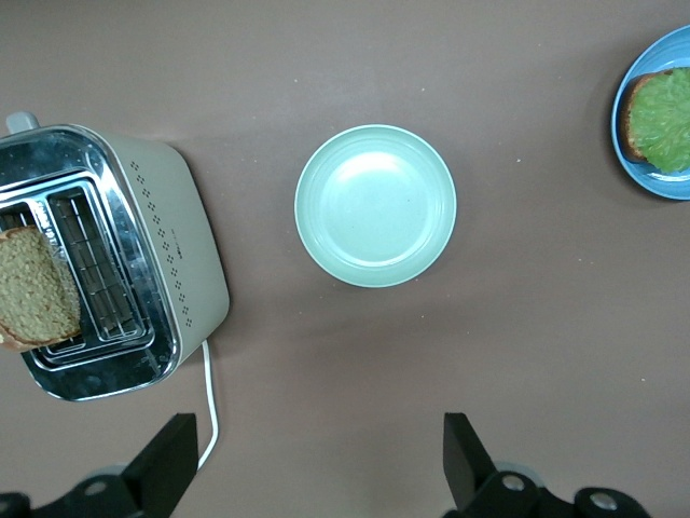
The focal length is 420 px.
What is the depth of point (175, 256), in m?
0.416
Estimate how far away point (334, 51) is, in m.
0.503
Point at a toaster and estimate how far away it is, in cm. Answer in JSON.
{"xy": [113, 200], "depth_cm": 36.0}
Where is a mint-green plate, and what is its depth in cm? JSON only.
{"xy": [374, 199], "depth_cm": 52.9}
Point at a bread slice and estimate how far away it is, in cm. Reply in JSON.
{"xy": [39, 299], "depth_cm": 36.9}
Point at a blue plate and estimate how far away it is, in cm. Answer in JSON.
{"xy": [670, 53], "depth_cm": 48.9}
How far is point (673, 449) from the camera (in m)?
0.594
